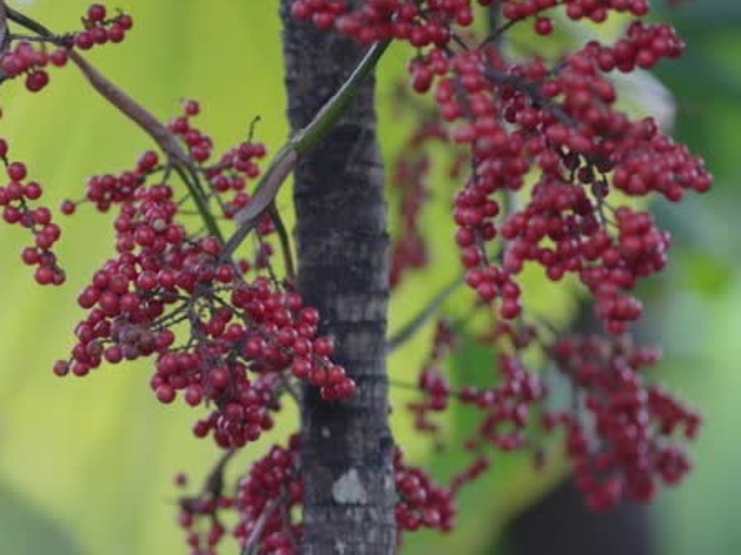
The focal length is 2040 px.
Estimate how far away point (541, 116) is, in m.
0.91
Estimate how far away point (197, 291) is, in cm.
95.3
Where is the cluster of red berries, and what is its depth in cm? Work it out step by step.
Pixel: (568, 167)
Edges: (492, 52), (624, 326)
Size in the image = √((624 − 492)² + (326 − 52)²) = 304 px
Actual size ≈ 13.6 cm
Distance = focal length × actual size ÷ size in the image = 2040 × 13.6 ÷ 304 = 91.3 cm
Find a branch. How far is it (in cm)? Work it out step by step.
Pixel: (301, 146)
Edges: (225, 253), (386, 40)
Size in the image = √((386 − 225)² + (253 − 40)²) = 267 px
Actual size ≈ 13.0 cm
Distance = focal length × actual size ÷ size in the image = 2040 × 13.0 ÷ 267 = 99.3 cm
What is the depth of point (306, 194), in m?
1.11
